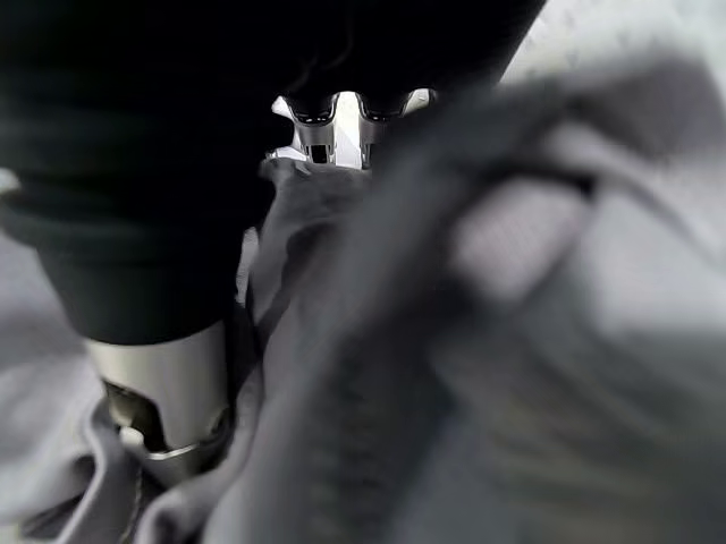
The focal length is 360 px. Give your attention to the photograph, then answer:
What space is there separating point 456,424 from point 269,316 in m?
0.048

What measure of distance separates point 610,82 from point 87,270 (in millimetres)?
100

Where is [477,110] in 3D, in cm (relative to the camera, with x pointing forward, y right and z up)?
(7.4, 2.7, 3.6)

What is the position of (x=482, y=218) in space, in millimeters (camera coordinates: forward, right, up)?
(78, 30, 15)

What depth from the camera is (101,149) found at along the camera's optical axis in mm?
58

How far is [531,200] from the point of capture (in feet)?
0.233

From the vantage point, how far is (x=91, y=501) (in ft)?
0.205

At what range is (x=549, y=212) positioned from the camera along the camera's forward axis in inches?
2.66

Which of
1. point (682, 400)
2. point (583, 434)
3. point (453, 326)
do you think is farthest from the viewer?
point (453, 326)

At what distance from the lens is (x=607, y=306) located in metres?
0.064

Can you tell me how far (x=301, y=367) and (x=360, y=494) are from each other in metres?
0.025

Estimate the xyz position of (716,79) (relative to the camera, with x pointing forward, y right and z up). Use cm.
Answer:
(7.3, 7.6, 4.3)

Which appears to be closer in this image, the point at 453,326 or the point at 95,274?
the point at 95,274

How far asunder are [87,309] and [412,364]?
67 millimetres

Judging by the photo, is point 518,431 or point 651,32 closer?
point 518,431

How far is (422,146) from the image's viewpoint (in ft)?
0.257

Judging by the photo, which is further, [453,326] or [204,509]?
[453,326]

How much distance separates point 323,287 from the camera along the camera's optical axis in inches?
3.04

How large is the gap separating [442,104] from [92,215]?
0.238 ft

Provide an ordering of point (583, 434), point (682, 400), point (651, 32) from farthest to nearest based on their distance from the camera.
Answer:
point (651, 32), point (583, 434), point (682, 400)

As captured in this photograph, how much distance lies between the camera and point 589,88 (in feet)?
0.224

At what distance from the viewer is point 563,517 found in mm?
59

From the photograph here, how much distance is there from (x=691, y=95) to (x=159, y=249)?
0.098 metres
